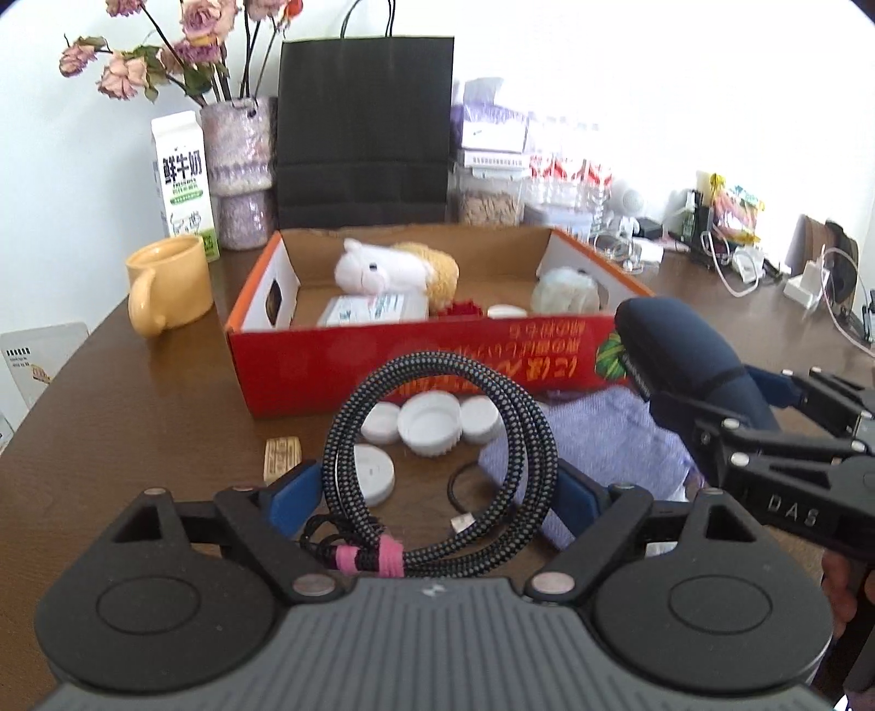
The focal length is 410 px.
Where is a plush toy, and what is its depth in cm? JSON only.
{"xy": [375, 270], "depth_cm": 33.8}
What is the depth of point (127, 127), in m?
0.496
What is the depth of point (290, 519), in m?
0.111
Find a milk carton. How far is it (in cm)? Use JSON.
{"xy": [178, 137], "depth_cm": 41.7}
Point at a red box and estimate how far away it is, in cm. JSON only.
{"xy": [293, 366], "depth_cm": 24.9}
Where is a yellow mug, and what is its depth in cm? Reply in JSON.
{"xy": [168, 272], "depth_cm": 34.3}
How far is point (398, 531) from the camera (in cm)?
20.5
